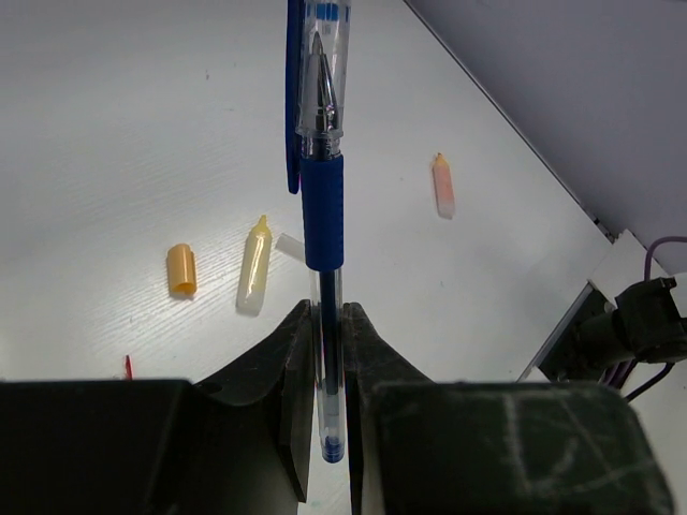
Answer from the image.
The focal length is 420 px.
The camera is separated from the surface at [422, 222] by 53.5 cm.
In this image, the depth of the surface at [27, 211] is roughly 34.7 cm.
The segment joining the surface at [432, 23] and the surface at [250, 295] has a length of 68.8 cm.
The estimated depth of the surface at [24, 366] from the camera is 30.3 cm.
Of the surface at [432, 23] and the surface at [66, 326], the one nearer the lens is the surface at [66, 326].
